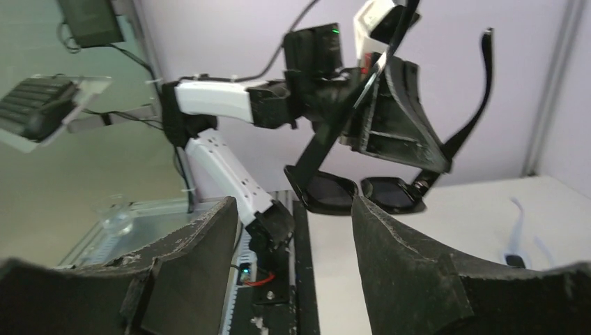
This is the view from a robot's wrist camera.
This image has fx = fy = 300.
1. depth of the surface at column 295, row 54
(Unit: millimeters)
around 353 millimeters
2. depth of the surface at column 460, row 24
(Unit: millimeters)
around 720 millimeters
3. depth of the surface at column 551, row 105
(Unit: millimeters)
around 800 millimeters
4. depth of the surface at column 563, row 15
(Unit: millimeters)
around 719 millimeters
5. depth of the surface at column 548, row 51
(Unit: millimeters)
around 756 millimeters
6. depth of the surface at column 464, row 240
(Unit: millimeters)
around 651 millimeters
